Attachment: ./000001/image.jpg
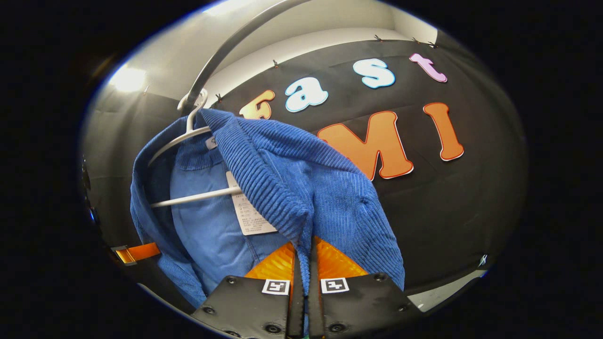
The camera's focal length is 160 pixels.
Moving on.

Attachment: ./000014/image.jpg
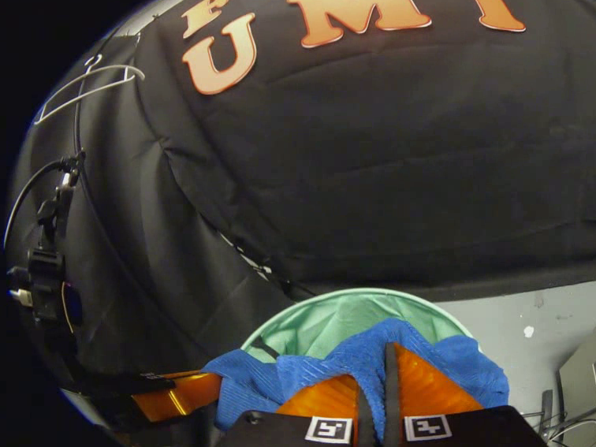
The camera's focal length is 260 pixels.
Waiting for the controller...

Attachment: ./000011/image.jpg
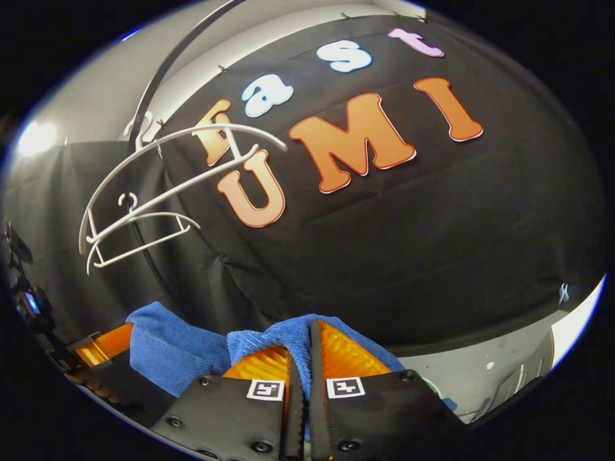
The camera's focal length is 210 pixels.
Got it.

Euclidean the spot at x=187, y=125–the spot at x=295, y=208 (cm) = 82.8
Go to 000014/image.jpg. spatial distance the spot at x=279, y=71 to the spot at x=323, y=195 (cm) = 48.1
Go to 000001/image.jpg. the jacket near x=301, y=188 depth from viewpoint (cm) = 13.1
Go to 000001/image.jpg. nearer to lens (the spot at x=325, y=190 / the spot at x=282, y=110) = spot at x=325, y=190
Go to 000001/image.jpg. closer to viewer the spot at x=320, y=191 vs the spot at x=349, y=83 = spot at x=320, y=191
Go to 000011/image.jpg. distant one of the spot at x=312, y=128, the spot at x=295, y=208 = spot at x=295, y=208
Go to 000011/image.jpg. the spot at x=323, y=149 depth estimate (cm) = 65.0
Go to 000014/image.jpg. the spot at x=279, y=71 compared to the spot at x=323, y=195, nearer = spot at x=279, y=71
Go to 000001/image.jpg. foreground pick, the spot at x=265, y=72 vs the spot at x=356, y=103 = spot at x=356, y=103
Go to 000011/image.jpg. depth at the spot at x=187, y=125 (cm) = 83.2
